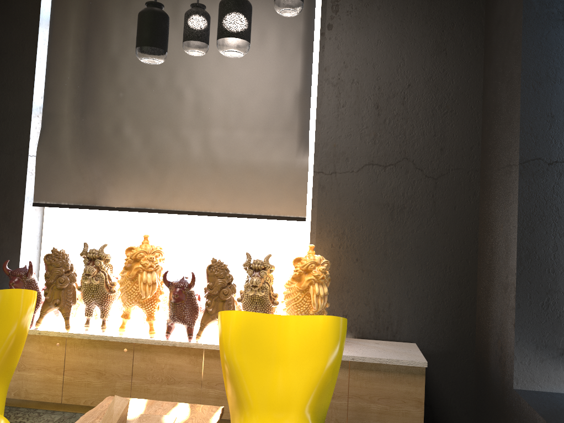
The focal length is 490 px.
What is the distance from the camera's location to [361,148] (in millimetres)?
3424

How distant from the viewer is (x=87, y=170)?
12.6 feet

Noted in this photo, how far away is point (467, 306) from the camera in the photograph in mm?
3369

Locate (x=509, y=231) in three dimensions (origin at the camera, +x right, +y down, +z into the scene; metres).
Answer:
(1.29, 0.11, 2.80)

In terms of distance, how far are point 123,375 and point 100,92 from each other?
2.12 m

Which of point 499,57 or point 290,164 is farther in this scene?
point 290,164

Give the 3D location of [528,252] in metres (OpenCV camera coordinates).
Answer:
(1.34, 0.22, 2.67)

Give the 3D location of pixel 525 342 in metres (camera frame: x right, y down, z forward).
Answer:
(1.31, 0.70, 2.68)

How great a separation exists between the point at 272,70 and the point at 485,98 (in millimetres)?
1554

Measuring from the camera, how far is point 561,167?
2.65 metres

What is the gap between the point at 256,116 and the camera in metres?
3.72

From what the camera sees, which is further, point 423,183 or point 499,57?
point 423,183

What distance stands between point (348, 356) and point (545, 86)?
1921mm

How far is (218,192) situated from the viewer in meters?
3.74

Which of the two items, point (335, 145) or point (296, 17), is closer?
point (335, 145)

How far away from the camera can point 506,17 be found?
2.90m

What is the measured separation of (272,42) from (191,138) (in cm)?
98

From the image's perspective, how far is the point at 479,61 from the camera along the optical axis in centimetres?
334

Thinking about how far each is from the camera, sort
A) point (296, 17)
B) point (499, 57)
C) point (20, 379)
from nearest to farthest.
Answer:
1. point (499, 57)
2. point (20, 379)
3. point (296, 17)

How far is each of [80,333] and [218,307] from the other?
0.91 metres

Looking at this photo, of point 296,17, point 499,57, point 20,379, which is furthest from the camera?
point 296,17

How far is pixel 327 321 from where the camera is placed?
241 cm

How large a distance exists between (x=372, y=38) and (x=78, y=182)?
8.23 ft
